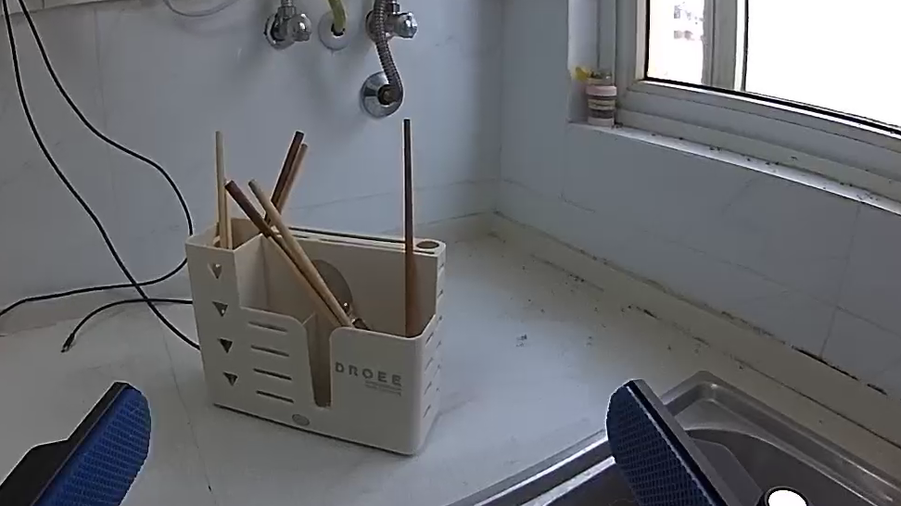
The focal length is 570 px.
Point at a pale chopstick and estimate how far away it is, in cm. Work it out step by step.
Location: (275, 219)
Opposite edges: (249, 182), (347, 326)
Size in pixels = √((347 − 249)² + (326 − 182)²) = 174 px
Actual size ≈ 12.9 cm
Depth = focal length × actual size ÷ size in pixels = 570 × 12.9 ÷ 174 = 42.3 cm
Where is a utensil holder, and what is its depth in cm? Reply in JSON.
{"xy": [280, 361], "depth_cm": 45.7}
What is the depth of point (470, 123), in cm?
87.4
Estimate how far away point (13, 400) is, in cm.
49.6
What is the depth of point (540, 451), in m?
0.446
